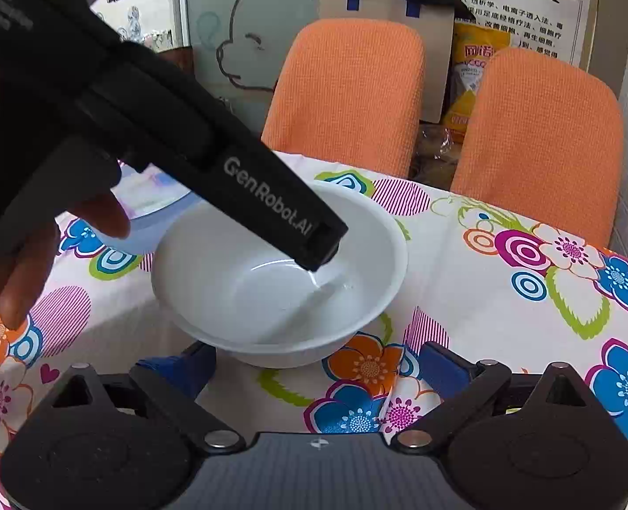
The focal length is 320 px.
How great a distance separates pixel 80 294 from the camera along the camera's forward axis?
0.195 m

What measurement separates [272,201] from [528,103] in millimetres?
678

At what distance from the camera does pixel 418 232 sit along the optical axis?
23.9 centimetres

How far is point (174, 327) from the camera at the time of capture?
0.580 ft

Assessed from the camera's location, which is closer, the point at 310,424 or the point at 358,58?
the point at 310,424

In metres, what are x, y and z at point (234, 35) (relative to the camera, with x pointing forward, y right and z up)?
(1.236, -0.372, 1.013)

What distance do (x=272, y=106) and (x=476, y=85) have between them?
23.48 inches

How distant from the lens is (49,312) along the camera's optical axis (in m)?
0.181

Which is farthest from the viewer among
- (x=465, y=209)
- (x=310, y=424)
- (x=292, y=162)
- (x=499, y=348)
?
(x=292, y=162)

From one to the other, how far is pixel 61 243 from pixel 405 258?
29.5 centimetres

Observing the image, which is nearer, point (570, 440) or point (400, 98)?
point (570, 440)

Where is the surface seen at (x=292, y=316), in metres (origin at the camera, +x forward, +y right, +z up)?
(0.181, -0.012, -0.034)

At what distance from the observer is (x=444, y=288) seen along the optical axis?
0.196m

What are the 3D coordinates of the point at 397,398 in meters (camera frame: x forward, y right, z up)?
(0.144, 0.040, -0.069)

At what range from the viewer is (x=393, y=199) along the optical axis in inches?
10.74

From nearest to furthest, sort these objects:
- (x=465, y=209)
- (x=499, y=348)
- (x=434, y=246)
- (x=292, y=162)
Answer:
(x=499, y=348), (x=434, y=246), (x=465, y=209), (x=292, y=162)

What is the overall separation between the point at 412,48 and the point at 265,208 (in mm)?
650

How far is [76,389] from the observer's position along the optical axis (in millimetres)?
66

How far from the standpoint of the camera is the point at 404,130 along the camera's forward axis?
61.1 centimetres

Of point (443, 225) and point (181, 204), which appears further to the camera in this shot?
point (443, 225)

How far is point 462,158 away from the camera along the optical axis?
613mm

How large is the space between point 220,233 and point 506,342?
0.584 ft

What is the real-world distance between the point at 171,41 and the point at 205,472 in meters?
1.953
